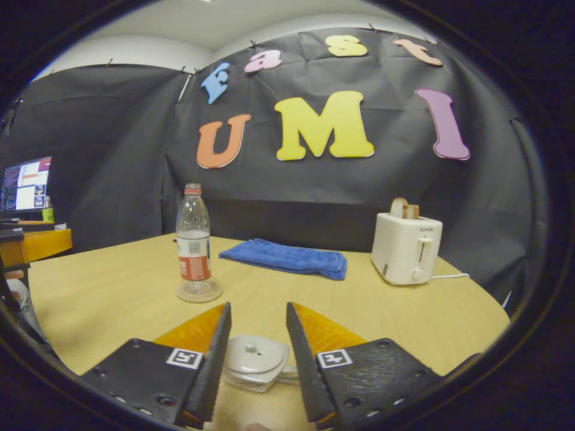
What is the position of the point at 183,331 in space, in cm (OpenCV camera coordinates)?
(-5.7, 7.5, 8.2)

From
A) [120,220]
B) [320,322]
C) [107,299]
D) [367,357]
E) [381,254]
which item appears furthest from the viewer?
[120,220]

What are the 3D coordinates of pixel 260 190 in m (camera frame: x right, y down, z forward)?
(-0.116, -0.129, 0.855)

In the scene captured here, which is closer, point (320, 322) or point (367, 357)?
point (367, 357)

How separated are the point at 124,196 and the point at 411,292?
1.45m

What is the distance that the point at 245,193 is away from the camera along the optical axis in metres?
0.89

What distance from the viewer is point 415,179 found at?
0.58 m

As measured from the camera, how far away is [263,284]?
1.255 feet

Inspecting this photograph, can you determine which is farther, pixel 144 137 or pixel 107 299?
pixel 144 137

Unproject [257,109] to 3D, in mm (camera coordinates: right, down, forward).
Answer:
(-127, -619, 872)

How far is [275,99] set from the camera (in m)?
0.82

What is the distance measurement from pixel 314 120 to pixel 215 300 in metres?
0.79

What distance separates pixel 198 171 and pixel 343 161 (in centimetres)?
80.5

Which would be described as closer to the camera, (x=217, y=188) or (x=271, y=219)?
(x=271, y=219)

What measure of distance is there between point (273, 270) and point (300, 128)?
2.127 ft

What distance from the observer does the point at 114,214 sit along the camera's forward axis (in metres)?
0.85

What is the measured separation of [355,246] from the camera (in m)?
0.71

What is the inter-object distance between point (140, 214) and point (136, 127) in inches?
27.44

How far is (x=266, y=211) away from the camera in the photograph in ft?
2.77

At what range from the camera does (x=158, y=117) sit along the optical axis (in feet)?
3.50

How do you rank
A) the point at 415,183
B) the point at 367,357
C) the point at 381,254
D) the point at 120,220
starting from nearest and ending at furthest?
the point at 367,357 → the point at 381,254 → the point at 415,183 → the point at 120,220

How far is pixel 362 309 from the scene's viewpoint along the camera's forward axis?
0.926ft

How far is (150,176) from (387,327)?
149.8 centimetres
